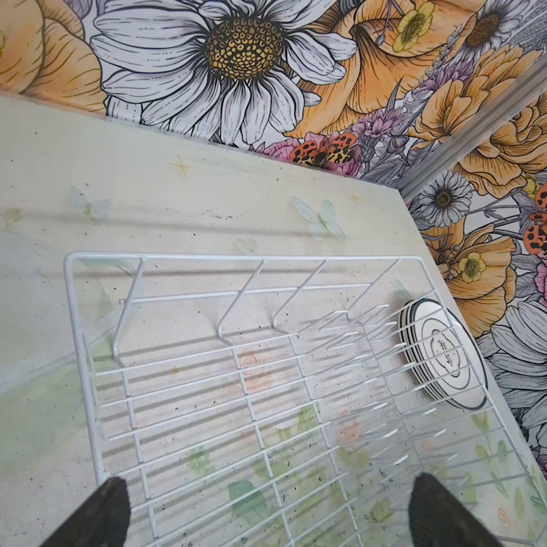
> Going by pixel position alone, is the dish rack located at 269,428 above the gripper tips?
Yes.
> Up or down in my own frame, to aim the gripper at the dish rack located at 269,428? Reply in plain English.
For pointing at the dish rack located at 269,428, the required vertical shift in the gripper's frame is down.
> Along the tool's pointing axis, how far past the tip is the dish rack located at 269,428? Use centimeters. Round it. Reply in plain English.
Counting only the direction the gripper points, the dish rack located at 269,428 is ahead of the jaw tips by 22 cm.
